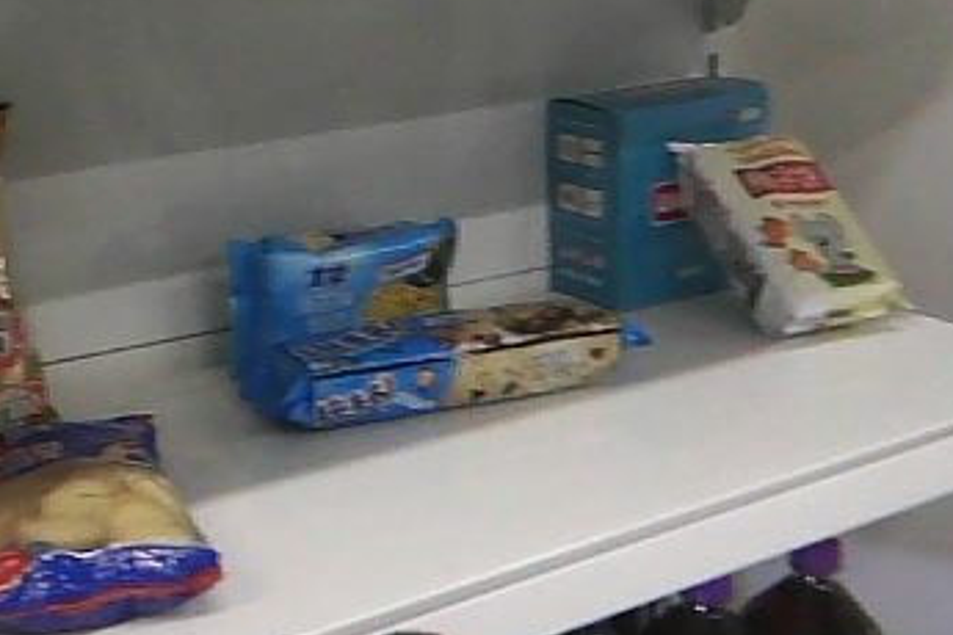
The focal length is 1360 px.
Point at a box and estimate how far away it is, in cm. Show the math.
Location: (622, 241)
Opposite edges: (658, 84), (658, 302)
Size in the image = 302 - 84 = 218 px
Physical size ≈ 15.3 cm
Distance from the camera = focal length · physical size / size in the image = 1360 · 15.3 / 218 = 95.4 cm
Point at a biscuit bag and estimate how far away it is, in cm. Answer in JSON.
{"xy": [78, 536], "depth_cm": 58.9}
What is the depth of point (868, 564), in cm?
123.3
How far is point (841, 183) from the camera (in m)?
1.164
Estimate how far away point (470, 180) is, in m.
0.963
